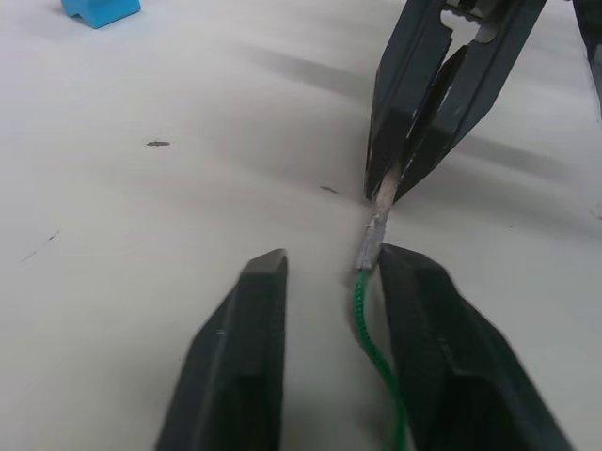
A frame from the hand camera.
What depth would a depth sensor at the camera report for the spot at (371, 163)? 4.3 inches
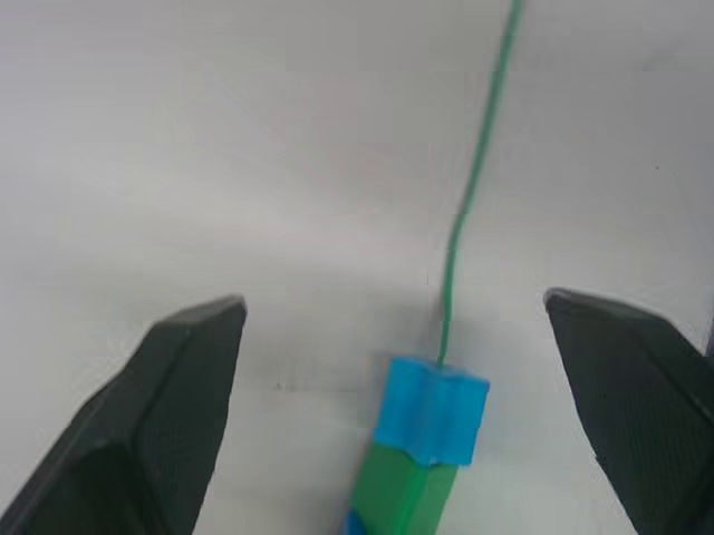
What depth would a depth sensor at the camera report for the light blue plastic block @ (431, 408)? 5.2 inches
